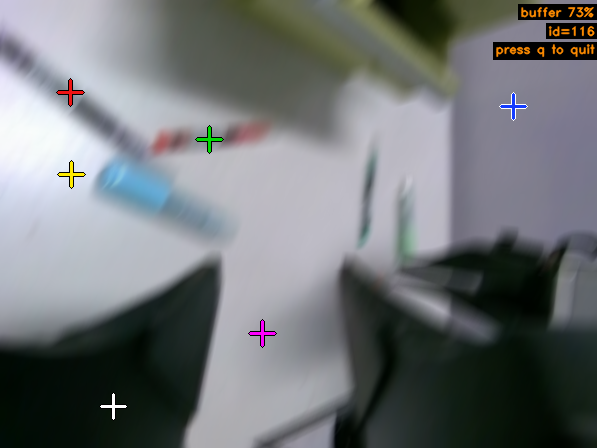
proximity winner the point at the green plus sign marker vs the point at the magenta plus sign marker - The point at the green plus sign marker
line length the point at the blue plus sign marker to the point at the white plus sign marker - 78 cm
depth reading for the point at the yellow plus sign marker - 24 cm
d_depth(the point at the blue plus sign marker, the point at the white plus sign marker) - 59 cm
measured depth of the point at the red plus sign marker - 24 cm
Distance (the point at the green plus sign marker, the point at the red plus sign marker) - 11 cm
